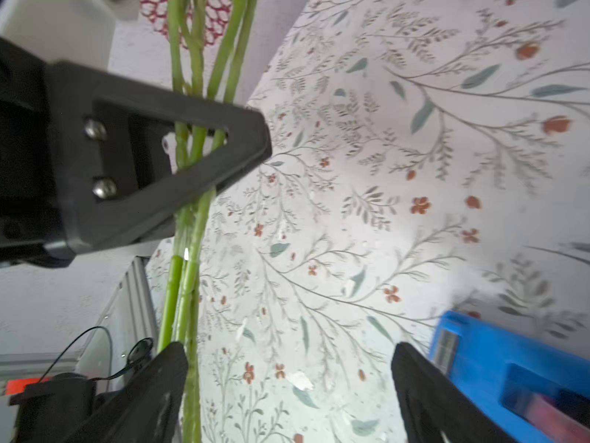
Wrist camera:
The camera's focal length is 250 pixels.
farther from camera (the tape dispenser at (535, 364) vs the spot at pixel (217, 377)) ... The spot at pixel (217, 377).
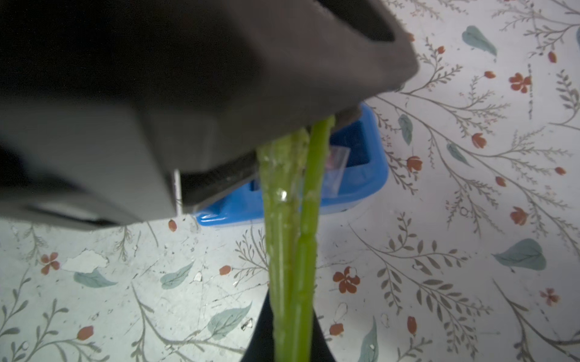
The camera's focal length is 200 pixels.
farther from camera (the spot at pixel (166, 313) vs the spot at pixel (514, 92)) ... The spot at pixel (514, 92).
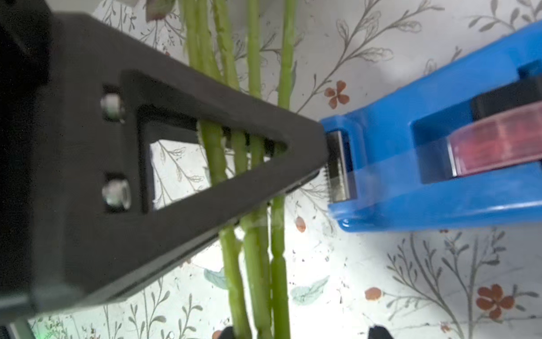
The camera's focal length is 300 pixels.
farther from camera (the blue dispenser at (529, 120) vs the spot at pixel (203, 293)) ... The spot at pixel (203, 293).
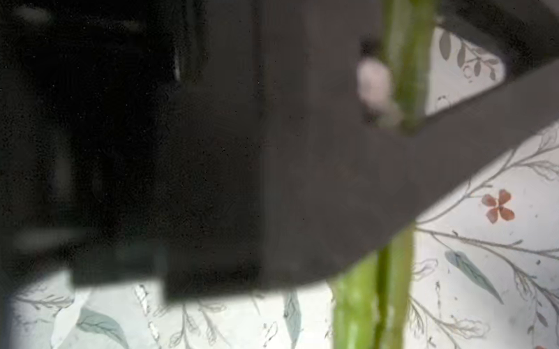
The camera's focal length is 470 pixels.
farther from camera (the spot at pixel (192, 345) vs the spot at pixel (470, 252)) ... The spot at pixel (192, 345).
